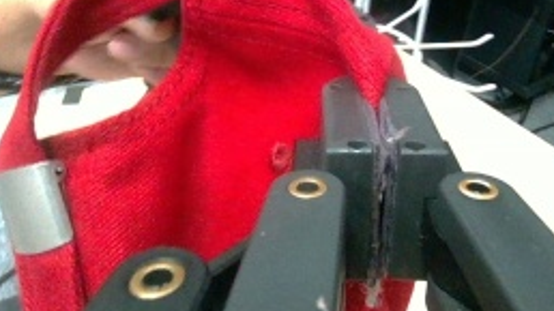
Q1. In this picture, how far from the camera is the silver strap clasp? Tell me briefly.
A1. Maybe 0.105 meters.

Q2. how long is the thing, the silver strap clasp
Tell me briefly.
A2. around 0.020 meters

Q3. How far would I have to move to get from the cap at [220, 84] to the silver strap clasp at [31, 209] in a straight line? Answer in a sentence.
A3. I get 0.056 meters.

Q4. How far from the camera would you say the cap is? Tell me briefly.
A4. Somewhere near 0.137 meters.

